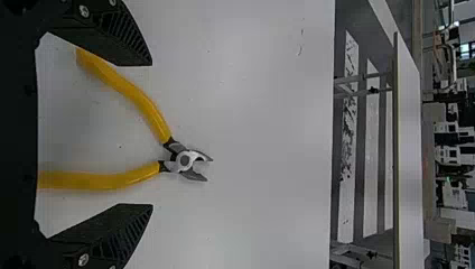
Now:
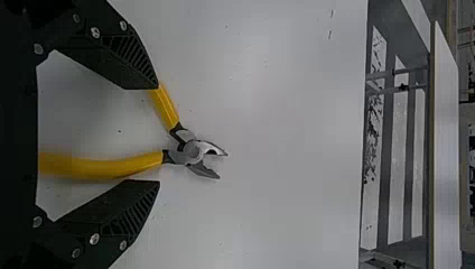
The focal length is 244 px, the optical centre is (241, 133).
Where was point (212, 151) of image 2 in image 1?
[200, 158]
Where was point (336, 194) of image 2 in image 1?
[310, 192]
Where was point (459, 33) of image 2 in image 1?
[424, 37]
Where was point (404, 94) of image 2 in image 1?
[376, 96]
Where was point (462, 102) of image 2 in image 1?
[426, 102]
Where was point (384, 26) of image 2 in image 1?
[356, 30]
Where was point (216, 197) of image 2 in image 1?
[204, 200]
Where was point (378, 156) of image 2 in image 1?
[353, 154]
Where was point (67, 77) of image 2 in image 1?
[76, 103]
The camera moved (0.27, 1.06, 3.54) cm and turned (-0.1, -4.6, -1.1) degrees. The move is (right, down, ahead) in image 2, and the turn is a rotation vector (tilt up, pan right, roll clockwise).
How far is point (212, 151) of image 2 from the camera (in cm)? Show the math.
In image 1: (200, 158)
Lens distortion: small
Without the rotation = (200, 158) rotated by (0.1, 4.6, 1.1) degrees = (219, 157)
Disparity in x = 219 - 212 = 7 px, too small to triangulate
Depth by eye ≈ 21.9 cm
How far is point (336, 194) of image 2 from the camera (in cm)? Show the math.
In image 1: (310, 192)
Lens distortion: small
Without the rotation = (310, 192) rotated by (0.1, 4.6, 1.1) degrees = (330, 195)
Disparity in x = 330 - 336 = -6 px, too small to triangulate
Depth by eye ≈ 38.6 cm
